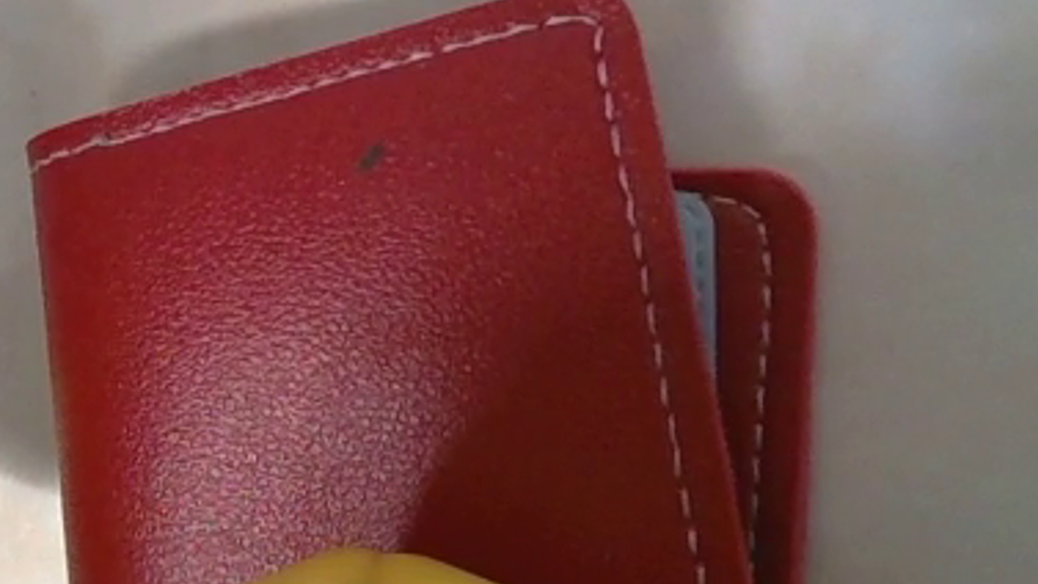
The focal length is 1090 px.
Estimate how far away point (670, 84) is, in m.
0.099
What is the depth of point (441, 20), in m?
0.090
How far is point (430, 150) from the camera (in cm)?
8.9
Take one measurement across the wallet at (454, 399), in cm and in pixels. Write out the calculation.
Physical size ≈ 6.9 cm
Edge pixels: (58, 432), (810, 371)
Size in the image = √((810 - 58)² + (432 - 371)²) = 754 px
